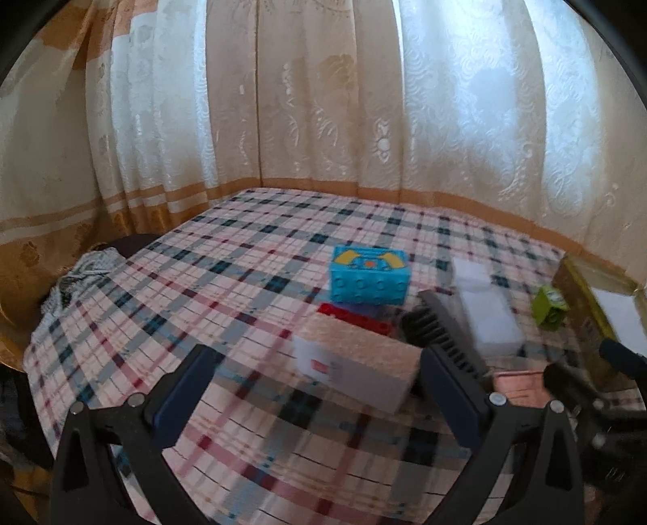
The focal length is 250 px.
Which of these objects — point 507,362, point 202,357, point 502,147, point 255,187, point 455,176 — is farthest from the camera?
point 255,187

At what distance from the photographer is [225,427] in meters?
0.132

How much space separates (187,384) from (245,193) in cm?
51.9

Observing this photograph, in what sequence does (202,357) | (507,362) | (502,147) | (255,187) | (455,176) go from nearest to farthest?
1. (202,357)
2. (507,362)
3. (502,147)
4. (455,176)
5. (255,187)

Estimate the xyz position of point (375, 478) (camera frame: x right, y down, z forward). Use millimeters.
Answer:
(33, 116, 104)

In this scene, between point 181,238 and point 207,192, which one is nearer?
point 181,238

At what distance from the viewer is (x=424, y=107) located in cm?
30.7

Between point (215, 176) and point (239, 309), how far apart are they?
0.448m

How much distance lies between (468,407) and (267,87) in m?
0.560

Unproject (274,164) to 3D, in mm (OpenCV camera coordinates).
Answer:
(-92, -246, 501)

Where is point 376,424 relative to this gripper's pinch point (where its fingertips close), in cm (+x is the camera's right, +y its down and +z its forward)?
(3.8, 6.0, 0.4)

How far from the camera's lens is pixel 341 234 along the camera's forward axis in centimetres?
34.4

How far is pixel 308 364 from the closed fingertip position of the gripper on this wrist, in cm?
3.5

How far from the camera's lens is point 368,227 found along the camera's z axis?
0.362m

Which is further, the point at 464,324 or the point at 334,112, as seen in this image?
the point at 334,112

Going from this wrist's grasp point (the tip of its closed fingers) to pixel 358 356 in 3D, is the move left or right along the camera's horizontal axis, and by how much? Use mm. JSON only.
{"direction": "right", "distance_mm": 24}

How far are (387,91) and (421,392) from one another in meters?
0.426

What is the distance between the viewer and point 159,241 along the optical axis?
35.5cm

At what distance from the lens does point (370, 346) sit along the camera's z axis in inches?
5.28

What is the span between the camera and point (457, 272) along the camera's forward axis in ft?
0.756

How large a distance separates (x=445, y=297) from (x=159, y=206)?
835 millimetres

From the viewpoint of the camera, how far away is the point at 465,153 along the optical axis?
35.0 centimetres

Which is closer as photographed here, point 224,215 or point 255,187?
point 224,215

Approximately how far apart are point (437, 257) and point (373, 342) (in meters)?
0.209

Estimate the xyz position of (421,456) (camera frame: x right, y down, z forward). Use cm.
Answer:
(6.4, 11.0, 11.2)

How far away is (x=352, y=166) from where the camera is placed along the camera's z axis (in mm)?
445

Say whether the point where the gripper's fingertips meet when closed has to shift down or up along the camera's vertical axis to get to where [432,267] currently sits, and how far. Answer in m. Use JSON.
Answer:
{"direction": "up", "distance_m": 0.045}
